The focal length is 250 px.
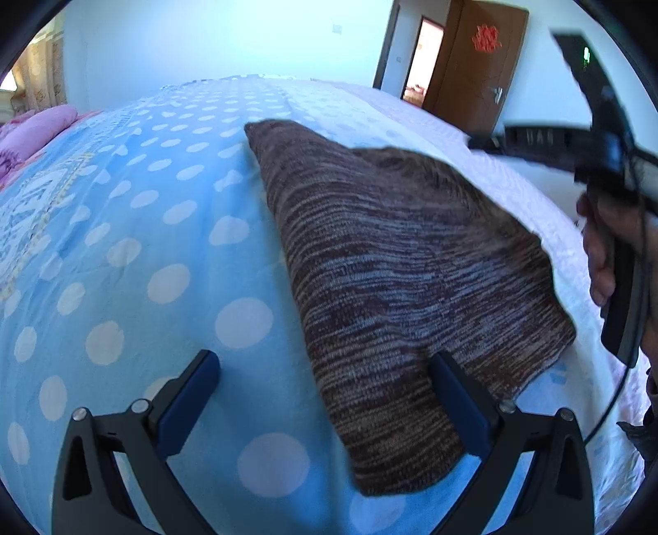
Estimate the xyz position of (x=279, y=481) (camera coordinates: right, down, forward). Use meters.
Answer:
(-0.017, 0.080, 0.076)

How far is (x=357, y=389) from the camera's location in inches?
3.39

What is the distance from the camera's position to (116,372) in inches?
3.55

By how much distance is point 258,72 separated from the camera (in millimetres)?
1387

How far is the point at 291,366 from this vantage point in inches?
4.38

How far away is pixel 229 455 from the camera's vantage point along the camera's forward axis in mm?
80

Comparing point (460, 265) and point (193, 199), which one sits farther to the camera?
point (193, 199)

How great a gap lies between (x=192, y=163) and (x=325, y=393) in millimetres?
260

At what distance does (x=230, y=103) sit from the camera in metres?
0.407

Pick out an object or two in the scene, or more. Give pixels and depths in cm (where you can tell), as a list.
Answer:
- brown striped knit garment (395, 264): 12.6 cm
- brown door (477, 66)

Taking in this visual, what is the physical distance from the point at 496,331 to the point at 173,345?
180mm

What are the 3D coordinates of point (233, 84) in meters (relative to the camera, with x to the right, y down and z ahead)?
(-0.300, -0.675, 0.631)

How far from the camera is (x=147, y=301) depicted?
0.120m

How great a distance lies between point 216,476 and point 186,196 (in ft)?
0.673

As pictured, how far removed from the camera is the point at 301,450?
0.285 ft

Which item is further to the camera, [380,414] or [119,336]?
[119,336]

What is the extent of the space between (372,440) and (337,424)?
0.014 metres

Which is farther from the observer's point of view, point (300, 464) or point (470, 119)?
point (470, 119)
